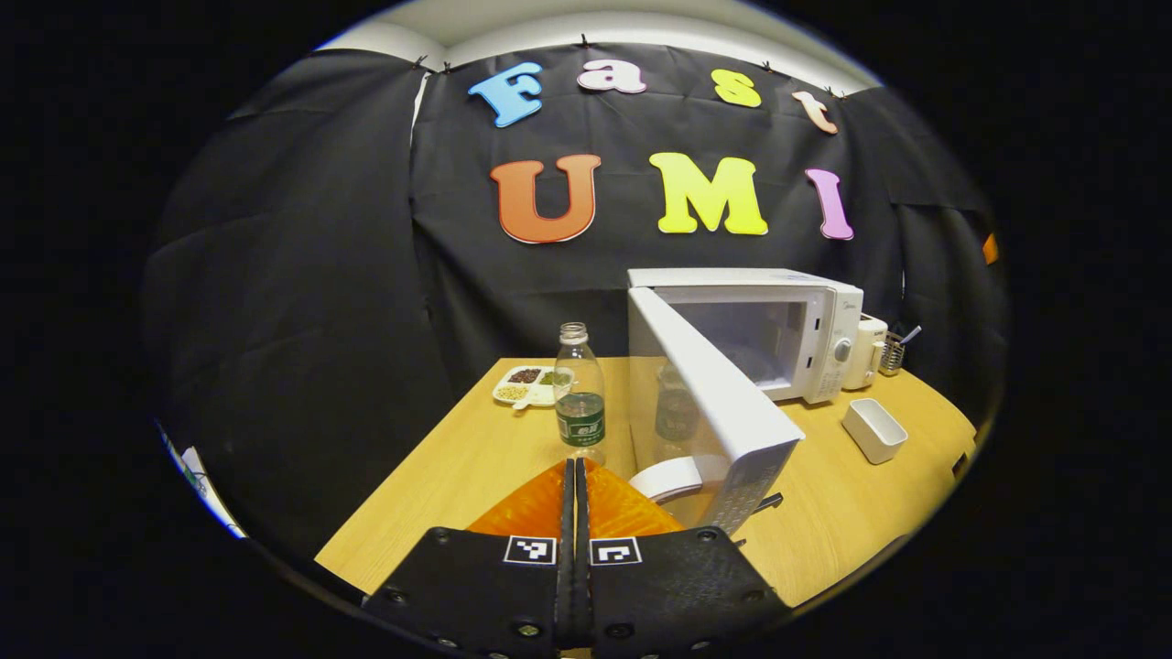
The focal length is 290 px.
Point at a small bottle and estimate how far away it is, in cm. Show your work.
Position in the image: (580, 390)
Opposite edges: (554, 394), (604, 393)
Size in pixels = √((604 - 554)² + (394 - 393)²) = 50 px
Actual size ≈ 5.3 cm
Distance from the camera = focal length · actual size / size in pixels = 290 · 5.3 / 50 = 30.7 cm
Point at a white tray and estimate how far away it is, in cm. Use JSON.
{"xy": [543, 396], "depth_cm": 50.8}
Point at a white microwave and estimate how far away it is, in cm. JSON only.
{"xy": [743, 330], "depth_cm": 55.8}
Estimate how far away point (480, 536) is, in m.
0.064
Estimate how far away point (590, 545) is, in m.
0.064
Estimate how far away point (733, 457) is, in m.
0.083
